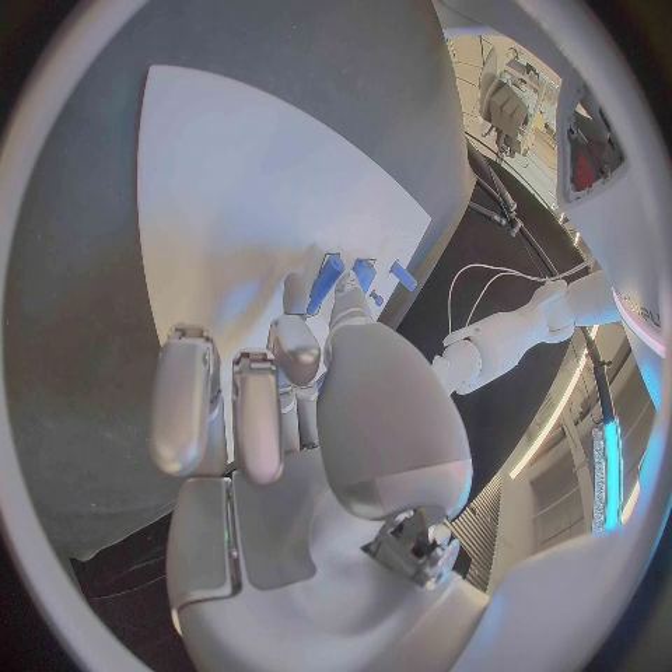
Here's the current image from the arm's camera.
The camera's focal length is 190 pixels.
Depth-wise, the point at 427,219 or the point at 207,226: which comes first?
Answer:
the point at 207,226
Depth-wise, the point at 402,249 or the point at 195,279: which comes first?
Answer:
the point at 195,279
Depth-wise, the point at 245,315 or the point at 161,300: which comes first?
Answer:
the point at 161,300
